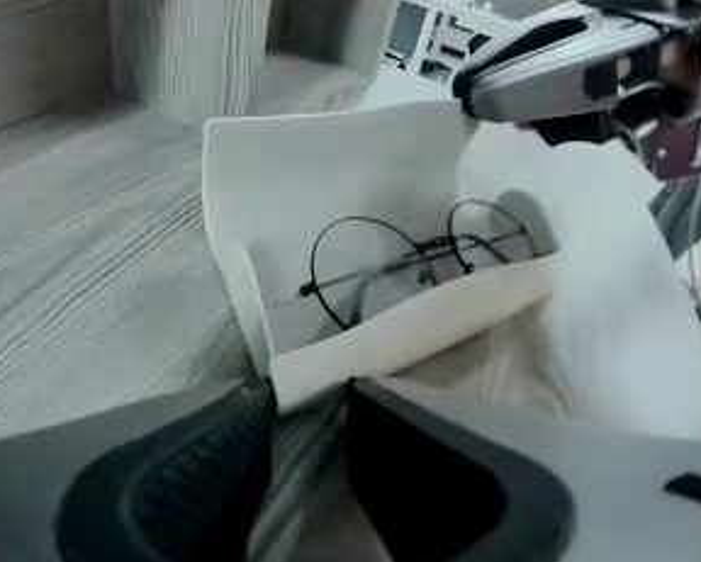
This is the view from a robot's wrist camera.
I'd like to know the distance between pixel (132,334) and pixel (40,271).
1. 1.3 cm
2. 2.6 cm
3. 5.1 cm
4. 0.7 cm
3.
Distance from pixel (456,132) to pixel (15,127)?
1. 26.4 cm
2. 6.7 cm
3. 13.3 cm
1.
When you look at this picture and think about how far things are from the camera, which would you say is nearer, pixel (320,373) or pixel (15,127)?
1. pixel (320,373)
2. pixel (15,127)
1.
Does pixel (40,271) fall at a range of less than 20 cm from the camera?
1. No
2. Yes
2.
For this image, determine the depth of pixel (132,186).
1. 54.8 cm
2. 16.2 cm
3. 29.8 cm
2.
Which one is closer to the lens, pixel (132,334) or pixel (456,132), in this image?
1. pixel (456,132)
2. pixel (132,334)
2.
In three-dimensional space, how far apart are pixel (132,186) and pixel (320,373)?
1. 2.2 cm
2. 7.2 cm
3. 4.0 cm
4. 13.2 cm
4.
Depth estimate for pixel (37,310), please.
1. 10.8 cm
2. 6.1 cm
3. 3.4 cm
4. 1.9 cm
1.
